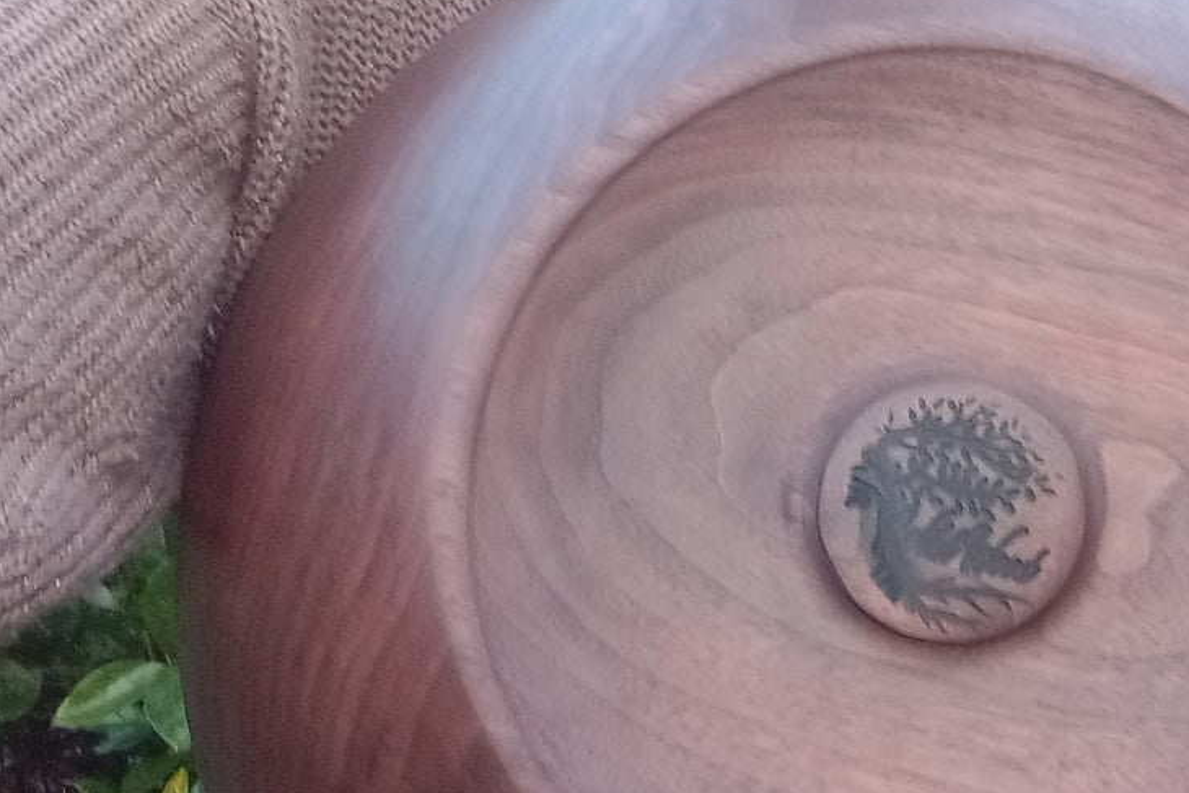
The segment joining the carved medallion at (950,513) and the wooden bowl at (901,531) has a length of 1.4cm.
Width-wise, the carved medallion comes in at 6.3cm.
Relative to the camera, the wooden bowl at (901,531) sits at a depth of 70.4cm.
